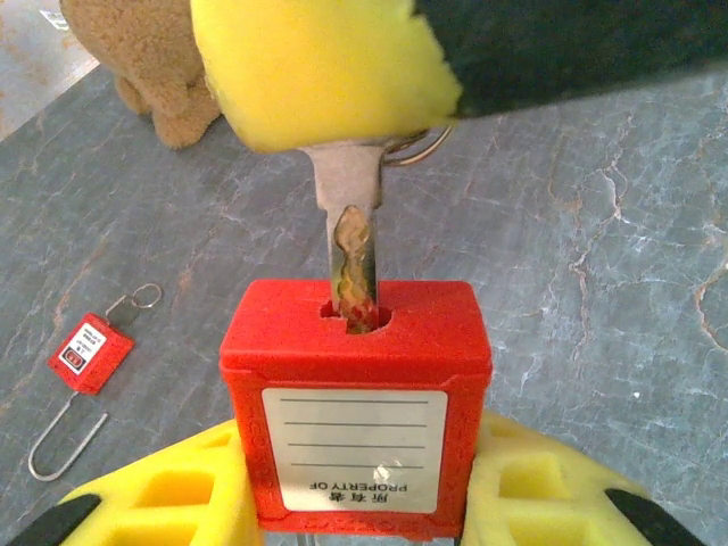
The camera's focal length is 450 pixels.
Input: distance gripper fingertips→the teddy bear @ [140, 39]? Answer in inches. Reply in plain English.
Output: I estimate 14.0 inches.
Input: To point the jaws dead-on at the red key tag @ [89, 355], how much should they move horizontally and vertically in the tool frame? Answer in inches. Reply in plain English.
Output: Move 7.5 inches left and 4.4 inches down.
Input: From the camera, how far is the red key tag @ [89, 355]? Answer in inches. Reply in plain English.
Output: 12.1 inches, roughly.
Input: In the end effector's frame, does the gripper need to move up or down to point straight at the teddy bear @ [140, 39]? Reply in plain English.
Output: You'd move up.
